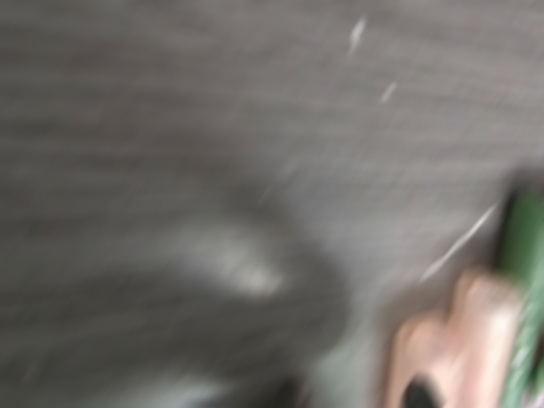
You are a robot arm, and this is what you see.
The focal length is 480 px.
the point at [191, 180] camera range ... 75 mm
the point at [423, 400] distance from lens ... 87 mm
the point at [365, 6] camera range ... 74 mm
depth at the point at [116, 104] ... 66 mm
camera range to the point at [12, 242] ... 69 mm
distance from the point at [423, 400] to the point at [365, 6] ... 65 mm
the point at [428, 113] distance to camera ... 89 mm
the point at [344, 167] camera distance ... 86 mm
